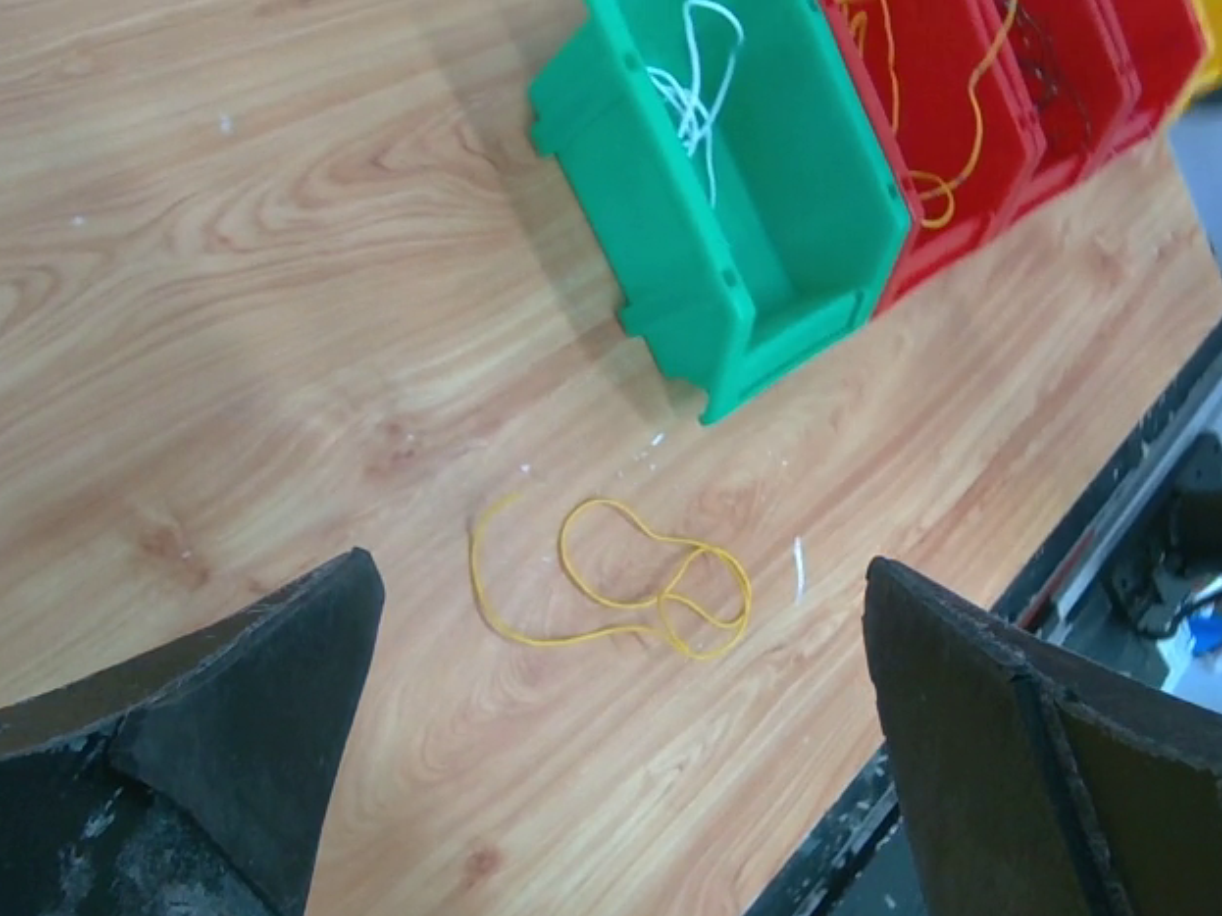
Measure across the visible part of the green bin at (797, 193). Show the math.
Real span: about 13.1 cm
Edges: (597, 235), (859, 106)
Span in the image = sqrt((859 - 597)^2 + (235 - 106)^2) = 292 px
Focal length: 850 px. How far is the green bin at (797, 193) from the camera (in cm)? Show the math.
Distance = focal length * real span / span in the image = 850 * 13.1 / 292 = 38.1 cm
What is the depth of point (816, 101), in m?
0.388
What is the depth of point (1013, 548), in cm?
53.6
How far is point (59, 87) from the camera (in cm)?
28.8
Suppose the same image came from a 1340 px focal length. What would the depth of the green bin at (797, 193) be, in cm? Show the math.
Distance = focal length * real span / span in the image = 1340 * 13.1 / 292 = 60.1 cm
